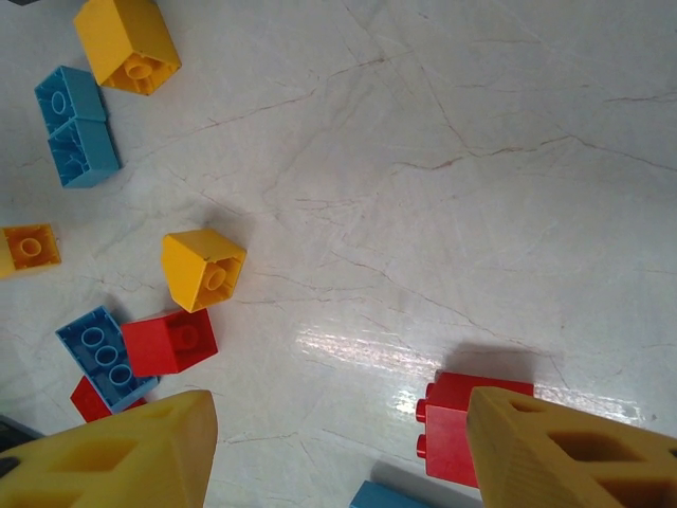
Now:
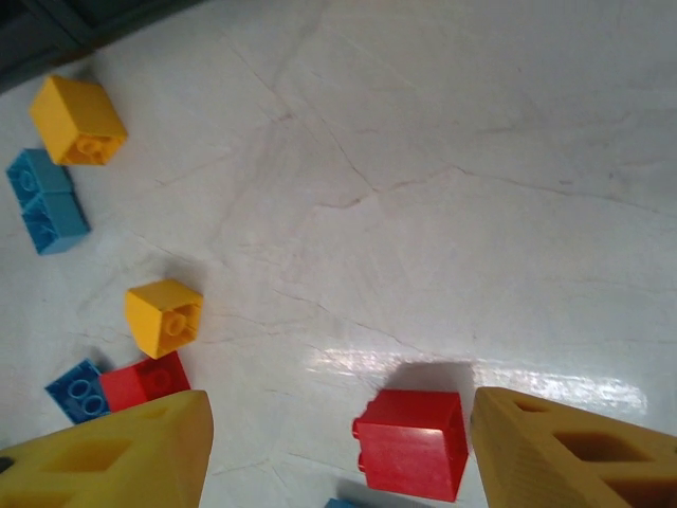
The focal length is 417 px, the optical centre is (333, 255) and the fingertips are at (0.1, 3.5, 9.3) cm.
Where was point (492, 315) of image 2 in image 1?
[588, 305]
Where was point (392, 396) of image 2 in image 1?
[455, 380]
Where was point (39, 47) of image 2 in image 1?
out of view
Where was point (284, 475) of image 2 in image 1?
[312, 451]
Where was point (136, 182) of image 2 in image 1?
[184, 118]
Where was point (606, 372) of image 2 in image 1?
out of view
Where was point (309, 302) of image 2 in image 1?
[372, 269]
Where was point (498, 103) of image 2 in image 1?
[642, 68]
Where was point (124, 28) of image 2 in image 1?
out of view
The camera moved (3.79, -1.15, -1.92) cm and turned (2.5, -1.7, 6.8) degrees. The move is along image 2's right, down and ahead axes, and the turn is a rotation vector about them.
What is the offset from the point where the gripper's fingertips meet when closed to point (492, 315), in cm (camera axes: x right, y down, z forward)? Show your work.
Same point in image 1: (588, 305)
Lens distortion: small
Without the rotation = (588, 305) rotated by (-2.5, 1.7, -6.8) degrees = (612, 293)
Shift in x = 612 - 492 = 120 px
Pixels from centre = 612 - 333 = 279 px
Depth = (focal length * move right - pixels from centre * move ahead) / shift = (417 * 3.79 - 279 * (-1.92)) / 120 = (1580.43 - (-535.68)) / 120 = 2116.11 / 120 = 17.6 cm
Right of the camera = (x - centre x) * depth / focal length = (492 - 333) * 17.6 / 417 = 6.7 cm
Down from the camera = (y - centre y) * depth / focal length = (315 - 255) * 17.6 / 417 = 2.5 cm
From the fingertips = (right, down, depth) - fingertips = (6.7, 2.5, 17.6) - (0.1, 3.5, 9.3) = (6.6, -1.0, 8.3) cm
Would the fingertips close on that exact spot? no
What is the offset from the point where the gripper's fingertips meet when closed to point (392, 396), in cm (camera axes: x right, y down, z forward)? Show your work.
Same point in image 1: (455, 380)
Lens distortion: small
Without the rotation = (455, 380) rotated by (-2.5, 1.7, -6.8) degrees = (486, 385)
Shift in x = 486 - 392 = 94 px
Pixels from centre = 486 - 333 = 153 px
Depth = (focal length * move right - pixels from centre * move ahead) / shift = (417 * 3.79 - 153 * (-1.92)) / 94 = (1580.43 - (-293.76)) / 94 = 1874.19 / 94 = 19.9 cm
Right of the camera = (x - centre x) * depth / focal length = (392 - 333) * 19.9 / 417 = 2.8 cm
Down from the camera = (y - centre y) * depth / focal length = (396 - 255) * 19.9 / 417 = 6.7 cm
From the fingertips = (right, down, depth) - fingertips = (2.8, 6.7, 19.9) - (0.1, 3.5, 9.3) = (2.7, 3.2, 10.6) cm
Would the fingertips close on that exact spot? no
